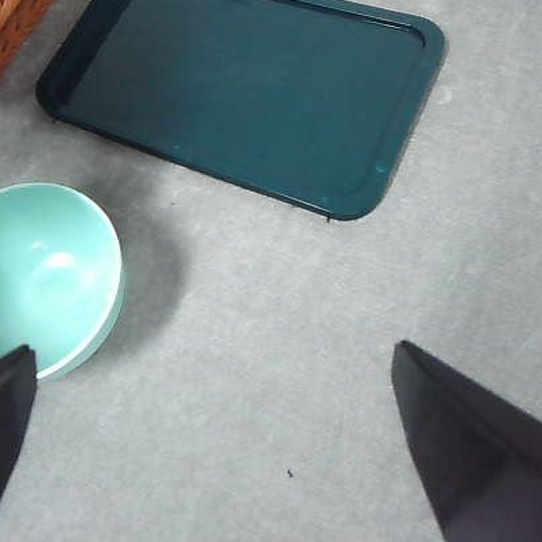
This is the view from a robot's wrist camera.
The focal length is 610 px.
The gripper's remaining advance to be level with the dark teal tray located at 244,77 is 340 mm.
Compared with the jaws, the dark teal tray located at 244,77 is off to the right.
In the tool frame, the up-or-down offset from the tool line to the dark teal tray located at 244,77 is 7 mm up.
